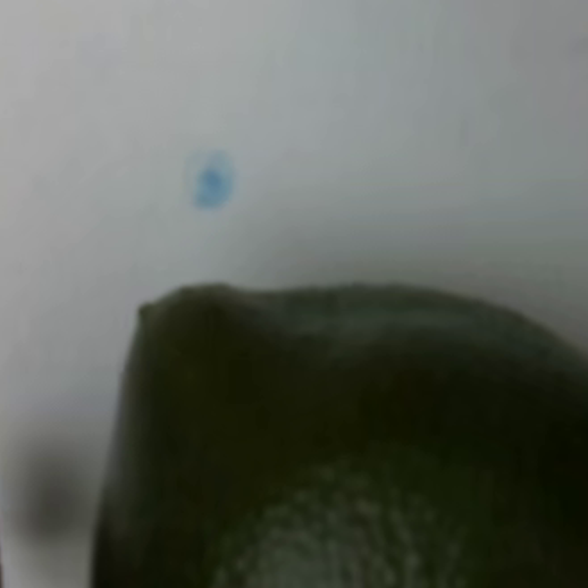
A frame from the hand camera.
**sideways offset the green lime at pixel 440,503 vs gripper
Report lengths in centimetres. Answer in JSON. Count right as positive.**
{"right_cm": 0.2}

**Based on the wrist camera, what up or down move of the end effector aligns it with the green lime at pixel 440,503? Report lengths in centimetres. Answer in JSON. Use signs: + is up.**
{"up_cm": 2.3}

